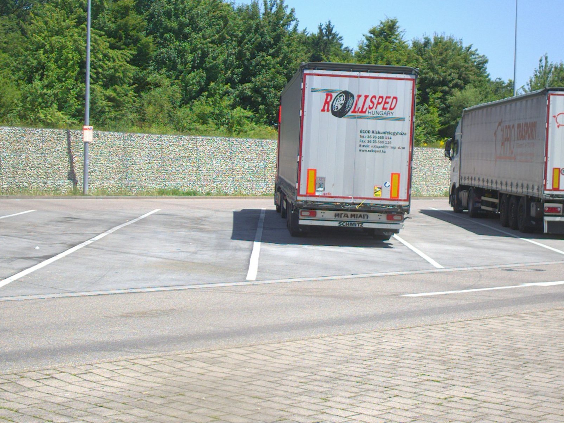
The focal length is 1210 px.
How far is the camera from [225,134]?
5623cm

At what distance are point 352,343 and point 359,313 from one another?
145 inches

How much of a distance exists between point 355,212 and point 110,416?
65.6ft

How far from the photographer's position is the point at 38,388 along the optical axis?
7921 millimetres

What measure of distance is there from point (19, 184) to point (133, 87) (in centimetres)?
900

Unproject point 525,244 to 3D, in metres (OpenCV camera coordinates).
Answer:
(5.94, 0.80, 29.53)

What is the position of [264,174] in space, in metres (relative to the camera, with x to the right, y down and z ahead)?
(-0.81, -1.70, 55.40)

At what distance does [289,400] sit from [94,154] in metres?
41.9

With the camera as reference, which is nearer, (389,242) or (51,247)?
(51,247)

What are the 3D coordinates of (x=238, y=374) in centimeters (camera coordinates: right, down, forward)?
(-31, 118, 879)

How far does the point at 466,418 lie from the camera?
7.34m

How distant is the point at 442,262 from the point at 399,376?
1516 cm

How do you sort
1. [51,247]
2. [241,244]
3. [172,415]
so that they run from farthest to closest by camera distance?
1. [241,244]
2. [51,247]
3. [172,415]

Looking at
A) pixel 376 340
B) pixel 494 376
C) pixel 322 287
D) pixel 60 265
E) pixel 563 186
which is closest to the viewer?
pixel 494 376

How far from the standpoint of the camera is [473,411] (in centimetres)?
765

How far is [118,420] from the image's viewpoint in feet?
23.0

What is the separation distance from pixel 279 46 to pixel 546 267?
131ft

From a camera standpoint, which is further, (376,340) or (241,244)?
(241,244)

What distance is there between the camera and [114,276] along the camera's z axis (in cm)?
1862

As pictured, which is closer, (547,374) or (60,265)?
(547,374)

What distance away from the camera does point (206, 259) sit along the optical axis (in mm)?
22441

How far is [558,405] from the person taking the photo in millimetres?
7922

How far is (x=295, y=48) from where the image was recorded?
61.6m
